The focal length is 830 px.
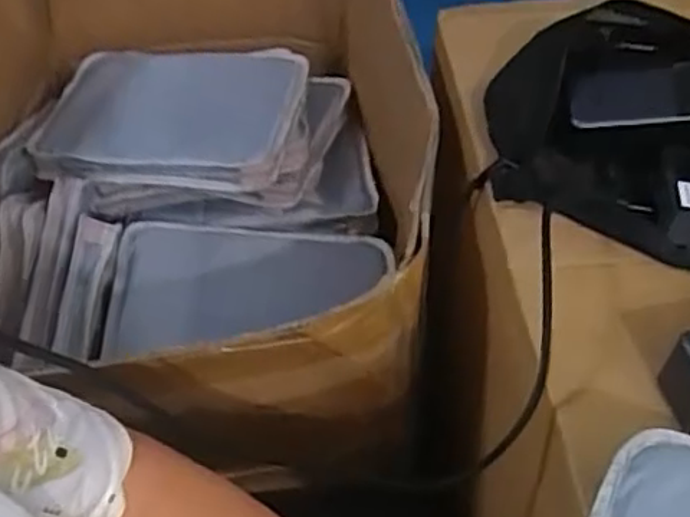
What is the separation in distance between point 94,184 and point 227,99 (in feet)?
0.616

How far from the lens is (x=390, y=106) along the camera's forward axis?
1062mm

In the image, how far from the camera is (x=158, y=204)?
3.198 feet

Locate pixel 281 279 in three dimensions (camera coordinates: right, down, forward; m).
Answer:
(-0.070, 0.023, 0.901)

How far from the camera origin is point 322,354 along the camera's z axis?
60.7 centimetres

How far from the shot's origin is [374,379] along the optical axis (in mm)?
671

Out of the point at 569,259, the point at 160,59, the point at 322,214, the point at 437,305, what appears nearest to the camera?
the point at 569,259

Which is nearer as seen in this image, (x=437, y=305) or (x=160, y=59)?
(x=437, y=305)

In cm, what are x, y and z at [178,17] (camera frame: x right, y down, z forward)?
(-23.2, -33.3, 117.2)

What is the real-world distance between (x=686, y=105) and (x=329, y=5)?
557 millimetres

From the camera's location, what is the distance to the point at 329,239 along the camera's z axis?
0.934 metres

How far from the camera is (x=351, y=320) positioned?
585 mm

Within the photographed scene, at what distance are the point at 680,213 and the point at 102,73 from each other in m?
0.747

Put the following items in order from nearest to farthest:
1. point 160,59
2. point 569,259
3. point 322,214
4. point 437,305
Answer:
point 569,259
point 437,305
point 322,214
point 160,59

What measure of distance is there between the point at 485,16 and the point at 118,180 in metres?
0.441

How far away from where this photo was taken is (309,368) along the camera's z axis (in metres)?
0.614

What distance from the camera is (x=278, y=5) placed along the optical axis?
1.107 meters

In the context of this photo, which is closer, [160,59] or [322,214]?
[322,214]

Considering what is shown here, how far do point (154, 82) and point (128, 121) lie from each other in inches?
2.37

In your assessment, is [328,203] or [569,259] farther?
[328,203]

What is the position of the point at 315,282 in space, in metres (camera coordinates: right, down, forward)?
(-0.033, 0.026, 0.902)

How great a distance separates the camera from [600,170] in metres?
0.664

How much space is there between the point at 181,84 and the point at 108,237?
26.5cm
